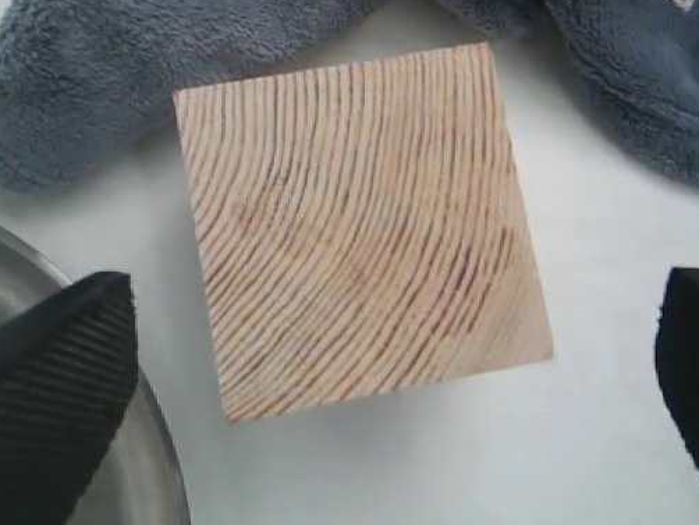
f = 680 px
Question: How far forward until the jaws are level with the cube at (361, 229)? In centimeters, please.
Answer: 4.5cm in the pointing direction.

